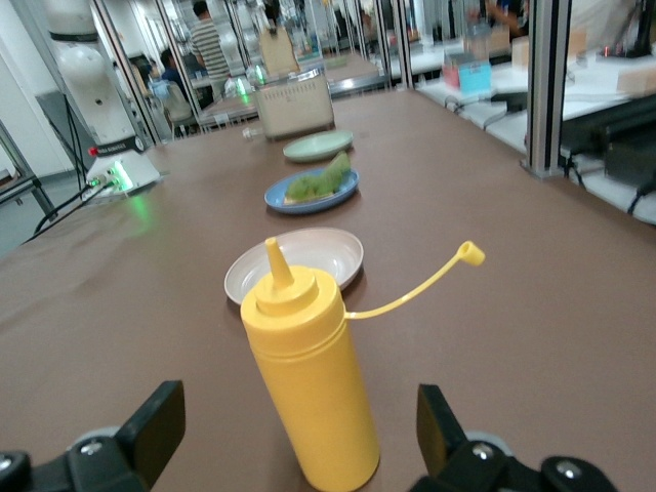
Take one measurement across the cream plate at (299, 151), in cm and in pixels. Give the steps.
True span ≈ 19.3 cm
Edge pixels: (284, 155), (353, 138)
Apparent span = sqrt((353 - 284)^2 + (155 - 138)^2) = 71 px
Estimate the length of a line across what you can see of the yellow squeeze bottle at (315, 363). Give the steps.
True span ≈ 5.7 cm
Edge pixels: (264, 379), (354, 351)
Apparent span = sqrt((354 - 264)^2 + (379 - 351)^2) = 94 px
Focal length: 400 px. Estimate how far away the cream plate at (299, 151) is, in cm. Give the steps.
Depth = focal length * true span / apparent span = 400 * 19.3 / 71 = 108.7 cm
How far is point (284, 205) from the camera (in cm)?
77.6
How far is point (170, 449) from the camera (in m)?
0.137
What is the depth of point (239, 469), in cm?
32.4
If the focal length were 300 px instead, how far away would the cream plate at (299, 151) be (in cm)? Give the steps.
Depth = focal length * true span / apparent span = 300 * 19.3 / 71 = 81.5 cm
